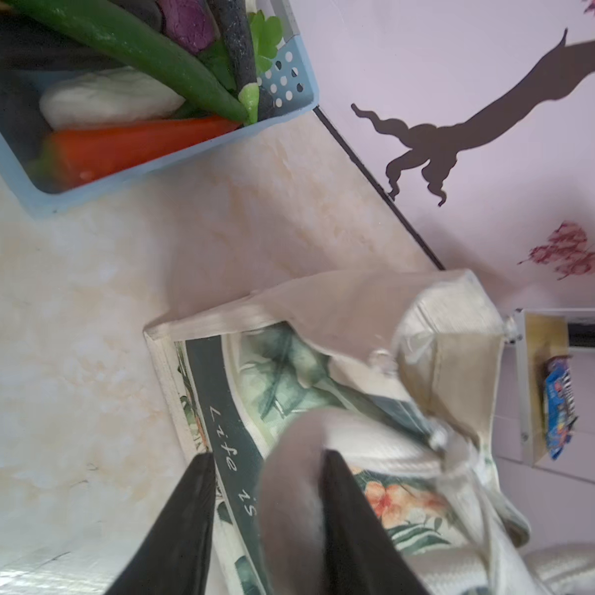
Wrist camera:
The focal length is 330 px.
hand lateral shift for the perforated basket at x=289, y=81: right by 0.03m
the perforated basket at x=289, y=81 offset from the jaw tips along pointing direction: 0.34m
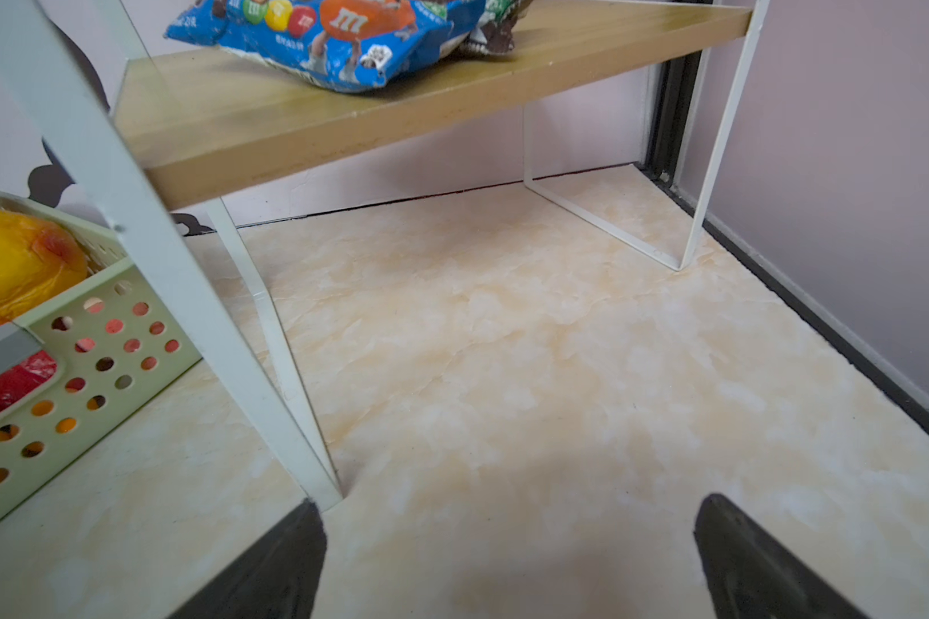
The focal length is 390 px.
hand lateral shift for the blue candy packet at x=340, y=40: left by 0.05m
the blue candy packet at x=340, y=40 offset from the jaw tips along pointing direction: 0.08m
